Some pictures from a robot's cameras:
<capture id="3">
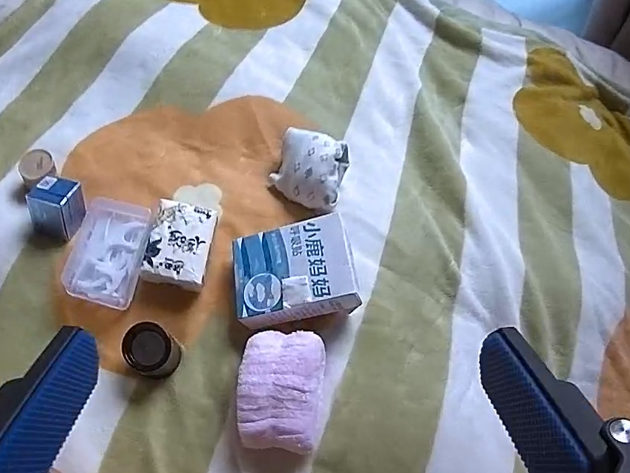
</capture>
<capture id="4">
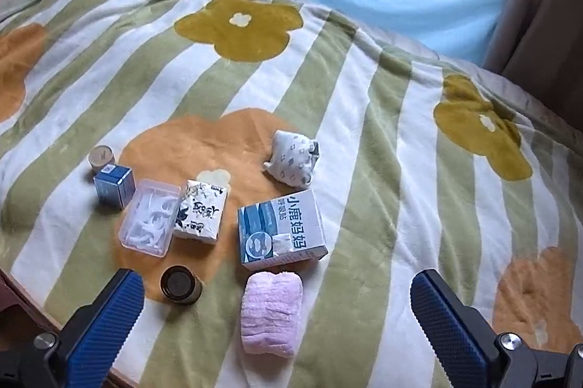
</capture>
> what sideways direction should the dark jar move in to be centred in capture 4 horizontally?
right
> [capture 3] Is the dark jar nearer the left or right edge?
left
